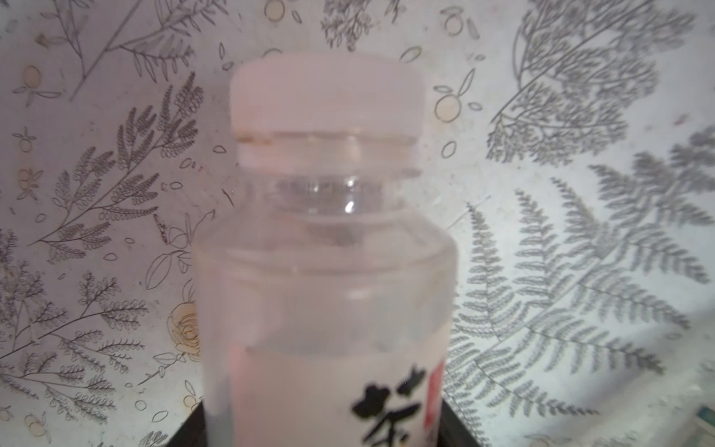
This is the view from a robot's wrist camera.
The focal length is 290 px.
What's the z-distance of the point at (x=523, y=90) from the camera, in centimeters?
11.0 centimeters
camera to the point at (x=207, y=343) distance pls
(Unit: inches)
4.7 inches
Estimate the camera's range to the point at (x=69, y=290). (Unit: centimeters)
12.4 centimeters
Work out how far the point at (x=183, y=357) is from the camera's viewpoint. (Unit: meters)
0.131 meters
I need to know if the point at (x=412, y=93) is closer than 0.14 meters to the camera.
Yep
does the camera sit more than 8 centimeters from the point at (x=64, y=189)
Yep
